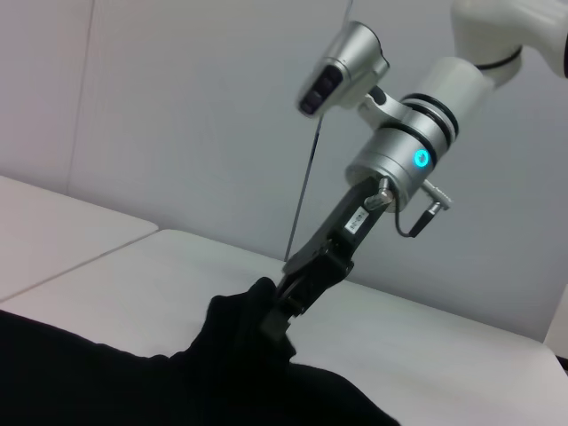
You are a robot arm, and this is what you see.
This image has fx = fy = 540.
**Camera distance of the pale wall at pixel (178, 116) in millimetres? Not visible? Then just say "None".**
812mm

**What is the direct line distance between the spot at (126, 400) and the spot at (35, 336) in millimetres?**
116mm

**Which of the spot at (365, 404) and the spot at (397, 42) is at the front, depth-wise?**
the spot at (365, 404)

